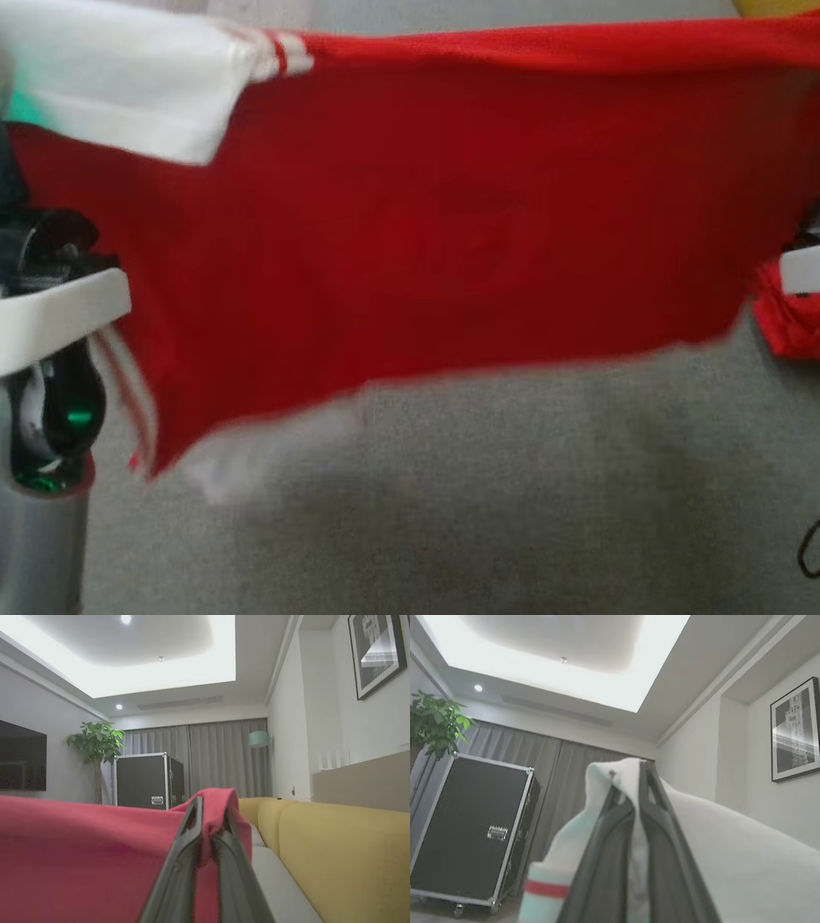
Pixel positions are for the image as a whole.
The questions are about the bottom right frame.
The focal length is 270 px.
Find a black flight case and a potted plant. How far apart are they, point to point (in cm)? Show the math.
Black flight case: at (470, 829), depth ~ 225.3 cm
Potted plant: at (425, 724), depth ~ 263.1 cm
Difference across the image ~ 115.3 cm
Depth difference = 263.1 - 225.3 = 37.8 cm
Total distance = sqrt(difference across the image**2 + depth difference**2) = sqrt(115.3**2 + 37.8**2) = 121.3 cm
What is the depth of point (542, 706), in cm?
372.8
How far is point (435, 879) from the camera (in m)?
2.080
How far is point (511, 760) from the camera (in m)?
3.596
